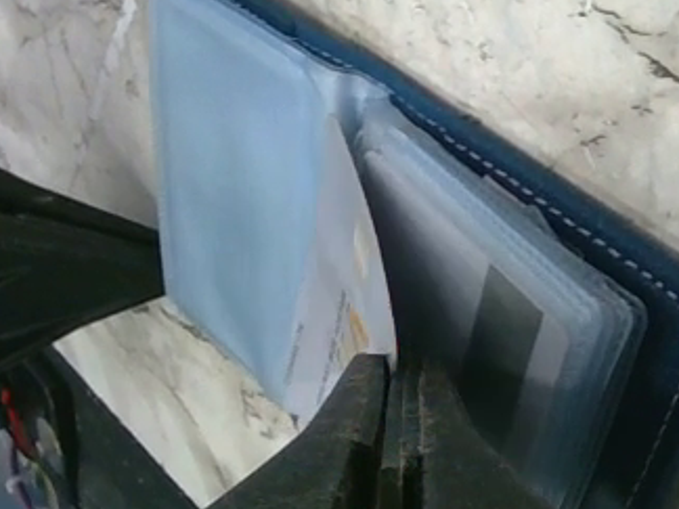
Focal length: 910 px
The camera sees the point at (277, 103) at a depth of 18.0 cm.
The camera sees the point at (315, 3) at a depth of 17.7 cm.
The camera sees the point at (642, 24) at a depth of 11.6 cm.
The camera sees the point at (623, 294) at a depth of 12.4 cm.
The camera sees the point at (122, 451) at a depth of 38.3 cm.
The camera sees the point at (460, 112) at a depth of 15.1 cm.
A string stretched from the point at (460, 112) to the point at (315, 3) would measure 4.3 cm.
Relative to the camera, the point at (401, 61) sits at a depth of 16.0 cm.
